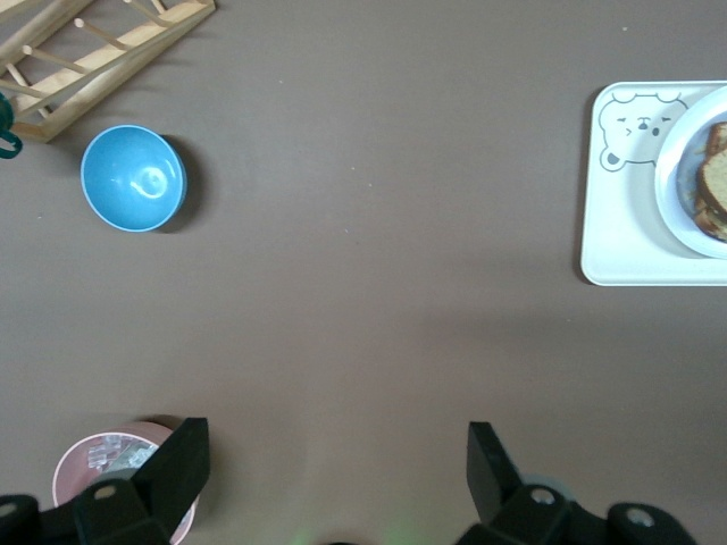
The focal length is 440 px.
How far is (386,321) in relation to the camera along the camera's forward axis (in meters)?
0.64

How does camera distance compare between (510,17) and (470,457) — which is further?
(510,17)

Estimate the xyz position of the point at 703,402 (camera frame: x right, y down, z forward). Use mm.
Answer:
(494, 184, 641)

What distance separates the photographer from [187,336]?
65.2 cm

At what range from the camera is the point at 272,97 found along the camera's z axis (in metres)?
0.59

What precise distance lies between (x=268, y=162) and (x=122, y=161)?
0.19m

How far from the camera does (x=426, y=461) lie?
2.201 ft

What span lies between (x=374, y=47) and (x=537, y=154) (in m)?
0.26

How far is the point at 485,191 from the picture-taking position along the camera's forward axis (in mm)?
603

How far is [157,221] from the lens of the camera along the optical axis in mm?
590

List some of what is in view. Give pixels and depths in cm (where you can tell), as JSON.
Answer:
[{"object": "bread", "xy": [713, 179]}, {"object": "plate", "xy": [684, 220], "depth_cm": 58.7}]

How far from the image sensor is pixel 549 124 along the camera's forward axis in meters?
0.58

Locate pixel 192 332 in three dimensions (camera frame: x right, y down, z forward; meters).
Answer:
(-0.259, 0.081, 0.651)

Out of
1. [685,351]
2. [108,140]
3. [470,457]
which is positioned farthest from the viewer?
[685,351]

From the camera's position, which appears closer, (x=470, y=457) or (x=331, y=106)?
(x=470, y=457)

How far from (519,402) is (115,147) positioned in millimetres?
665

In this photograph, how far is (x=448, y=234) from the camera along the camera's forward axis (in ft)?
2.01

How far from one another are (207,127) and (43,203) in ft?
0.87
